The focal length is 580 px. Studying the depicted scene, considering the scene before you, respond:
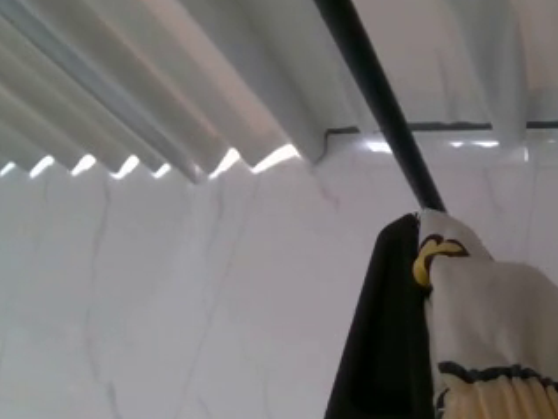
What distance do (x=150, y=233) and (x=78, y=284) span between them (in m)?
0.277

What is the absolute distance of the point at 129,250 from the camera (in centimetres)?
184.0

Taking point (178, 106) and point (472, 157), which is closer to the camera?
point (472, 157)

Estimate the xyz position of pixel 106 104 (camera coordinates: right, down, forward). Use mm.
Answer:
(-447, -274, 1626)

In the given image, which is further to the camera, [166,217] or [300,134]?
[166,217]

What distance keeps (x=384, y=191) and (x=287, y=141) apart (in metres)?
0.338

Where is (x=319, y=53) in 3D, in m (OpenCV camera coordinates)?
(0.107, -0.387, 1.453)

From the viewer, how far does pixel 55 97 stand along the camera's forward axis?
5.817ft

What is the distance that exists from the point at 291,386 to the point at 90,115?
0.992 m

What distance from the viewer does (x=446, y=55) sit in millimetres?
1318

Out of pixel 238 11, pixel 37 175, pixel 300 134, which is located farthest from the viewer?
pixel 37 175

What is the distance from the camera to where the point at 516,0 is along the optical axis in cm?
115.9

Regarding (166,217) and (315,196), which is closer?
(315,196)

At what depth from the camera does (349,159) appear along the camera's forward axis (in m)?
1.630

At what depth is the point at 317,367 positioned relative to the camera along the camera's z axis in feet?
4.471

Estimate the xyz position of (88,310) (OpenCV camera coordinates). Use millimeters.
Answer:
(-558, 308, 1793)

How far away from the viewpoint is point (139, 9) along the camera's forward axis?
4.473ft

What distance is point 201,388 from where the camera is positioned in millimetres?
1481

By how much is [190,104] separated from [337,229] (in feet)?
1.753

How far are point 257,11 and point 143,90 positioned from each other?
410 millimetres

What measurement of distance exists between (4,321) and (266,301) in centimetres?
93.2

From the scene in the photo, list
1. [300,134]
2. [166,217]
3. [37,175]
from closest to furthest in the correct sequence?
[300,134], [166,217], [37,175]

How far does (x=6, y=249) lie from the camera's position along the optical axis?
6.895ft
